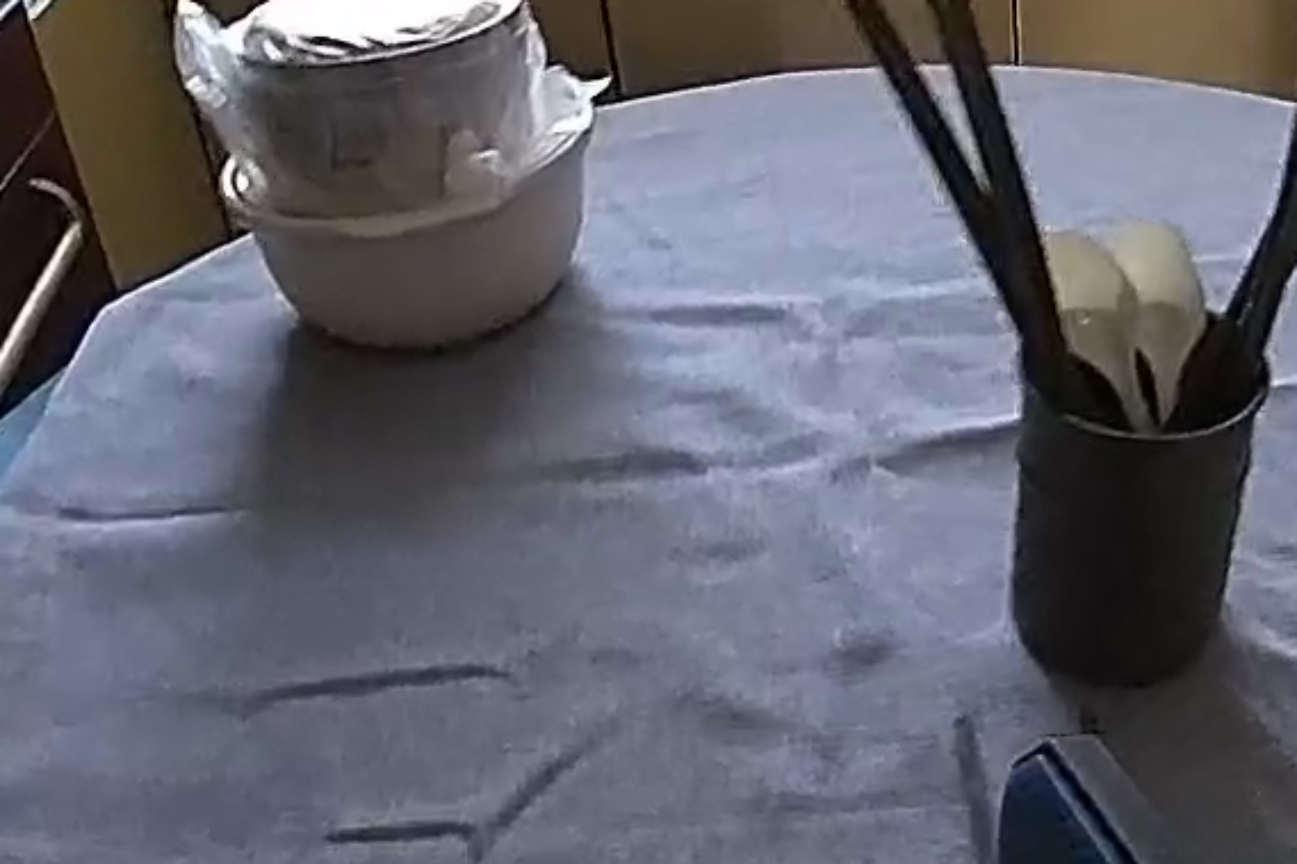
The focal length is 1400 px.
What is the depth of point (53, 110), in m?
0.997
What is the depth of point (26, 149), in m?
0.941
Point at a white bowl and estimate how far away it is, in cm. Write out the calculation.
Position in the image: (463, 267)
Edge pixels: (268, 264), (580, 222)
Apparent span = sqrt((580 - 268)^2 + (264 - 222)^2) = 315 px
True span: about 14.9 cm
Distance = focal length * true span / apparent span = 1400 * 14.9 / 315 = 66.2 cm
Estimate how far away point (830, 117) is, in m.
0.823
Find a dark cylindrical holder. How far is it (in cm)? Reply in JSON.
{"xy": [1122, 525], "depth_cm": 38.2}
